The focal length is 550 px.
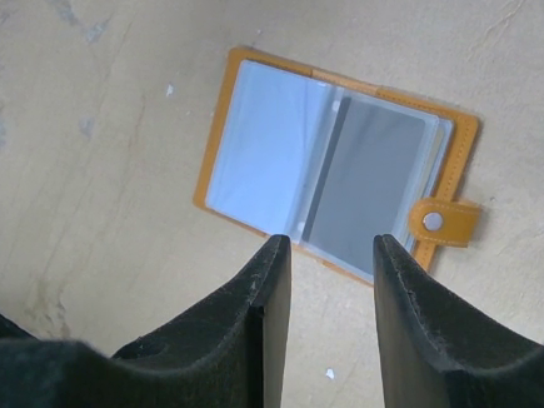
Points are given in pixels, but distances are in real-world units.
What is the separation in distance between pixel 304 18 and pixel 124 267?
218 mm

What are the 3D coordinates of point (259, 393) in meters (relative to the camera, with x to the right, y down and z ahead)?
(-0.002, 0.031, 0.089)

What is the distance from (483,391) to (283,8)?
1.019ft

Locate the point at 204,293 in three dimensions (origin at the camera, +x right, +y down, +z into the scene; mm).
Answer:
(-43, 59, 368)

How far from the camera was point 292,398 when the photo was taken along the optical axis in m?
0.334

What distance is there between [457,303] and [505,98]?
0.198 meters

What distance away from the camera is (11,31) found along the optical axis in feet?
1.522

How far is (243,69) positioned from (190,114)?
5.6cm

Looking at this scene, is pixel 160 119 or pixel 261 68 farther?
pixel 160 119

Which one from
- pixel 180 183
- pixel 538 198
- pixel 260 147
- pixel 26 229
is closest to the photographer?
pixel 538 198

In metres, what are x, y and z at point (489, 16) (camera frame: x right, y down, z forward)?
(0.109, -0.094, 0.259)

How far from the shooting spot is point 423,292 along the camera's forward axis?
0.098 metres

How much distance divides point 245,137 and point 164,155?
7.4 centimetres

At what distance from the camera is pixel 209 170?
35.6 centimetres

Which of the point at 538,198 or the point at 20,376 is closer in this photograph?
the point at 20,376

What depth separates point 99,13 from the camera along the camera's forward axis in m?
0.408

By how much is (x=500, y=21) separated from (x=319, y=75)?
0.103 metres

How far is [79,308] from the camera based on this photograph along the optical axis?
1.428ft

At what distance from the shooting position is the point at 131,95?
15.52 inches

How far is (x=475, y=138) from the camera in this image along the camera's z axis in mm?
266

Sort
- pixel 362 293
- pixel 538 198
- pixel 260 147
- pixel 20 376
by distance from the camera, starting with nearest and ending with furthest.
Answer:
pixel 20 376
pixel 538 198
pixel 362 293
pixel 260 147

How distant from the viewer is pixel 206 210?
14.23 inches

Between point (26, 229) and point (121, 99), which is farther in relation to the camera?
point (26, 229)
